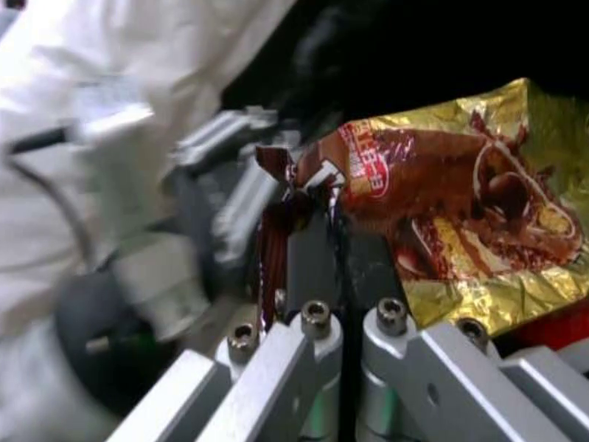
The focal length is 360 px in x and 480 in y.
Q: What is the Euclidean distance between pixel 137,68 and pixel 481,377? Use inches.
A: 23.6 in
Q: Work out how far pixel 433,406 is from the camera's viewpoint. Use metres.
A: It's 0.075 m away.
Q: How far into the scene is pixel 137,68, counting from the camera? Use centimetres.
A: I'd estimate 55.9 cm.
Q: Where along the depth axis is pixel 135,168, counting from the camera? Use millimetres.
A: 156 mm, roughly.
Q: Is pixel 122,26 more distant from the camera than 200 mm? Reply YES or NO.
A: YES.
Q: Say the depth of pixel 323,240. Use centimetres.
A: The camera is 12.3 cm from pixel 323,240.
